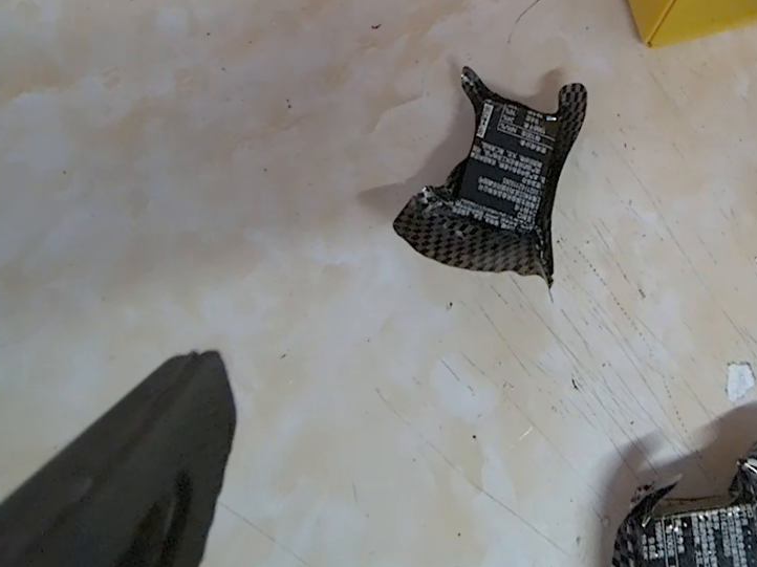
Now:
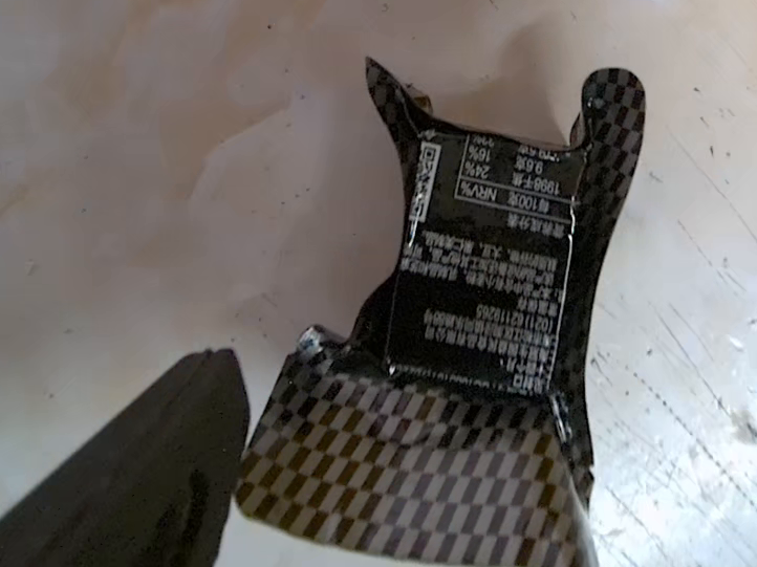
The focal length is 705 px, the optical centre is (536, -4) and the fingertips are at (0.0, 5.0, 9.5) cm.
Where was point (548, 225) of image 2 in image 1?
[538, 147]
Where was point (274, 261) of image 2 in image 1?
[409, 168]
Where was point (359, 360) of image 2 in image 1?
[447, 194]
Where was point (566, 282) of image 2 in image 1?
[545, 174]
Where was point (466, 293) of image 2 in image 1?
[499, 172]
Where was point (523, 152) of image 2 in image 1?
[530, 113]
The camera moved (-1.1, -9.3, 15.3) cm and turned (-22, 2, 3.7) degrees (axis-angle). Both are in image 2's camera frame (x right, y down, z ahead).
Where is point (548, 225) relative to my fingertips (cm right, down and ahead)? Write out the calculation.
Match in image 1: (538, 147)
Lens distortion: small
Without the rotation = (538, 147) rotated by (22, -2, -3.7) degrees = (514, -127)
Disparity in y = -127 − 225 = -352 px
Pixels from centre = -127 − (-4) = -123 px
Depth = (focal length × move down − pixels from centre × move ahead) ÷ disparity = (705 × (-9.3) − (-123) × 15.3) ÷ (-352) = (-6556.5 − (-1881.9)) ÷ (-352) = -4674.6 ÷ (-352) = 13.3 cm
Right of the camera ≈ 0.2 cm
Down from the camera ≈ 4.1 cm
From the fingertips = (right, down, depth) − fingertips = (0.2, 4.1, 13.3) − (0.0, 5.0, 9.5) = (0.2, -0.9, 3.8) cm
Between the fingers? no
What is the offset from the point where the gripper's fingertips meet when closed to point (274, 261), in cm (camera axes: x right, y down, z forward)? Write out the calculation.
Match in image 1: (409, 168)
Lens distortion: small
Without the rotation = (409, 168) rotated by (22, -2, -3.7) degrees = (389, -98)
Disparity in y = -98 − 261 = -359 px
Pixels from centre = -98 − (-4) = -94 px
Depth = (focal length × move down − pixels from centre × move ahead) ÷ disparity = (705 × (-9.3) − (-94) × 15.3) ÷ (-359) = (-6556.5 − (-1438.2)) ÷ (-359) = -5118.3 ÷ (-359) = 14.3 cm
Right of the camera ≈ -5.3 cm
Down from the camera ≈ 5.0 cm
From the fingertips = (right, down, depth) − fingertips = (-5.3, 5.0, 14.3) − (0.0, 5.0, 9.5) = (-5.3, 0.0, 4.8) cm
Between the fingers? no
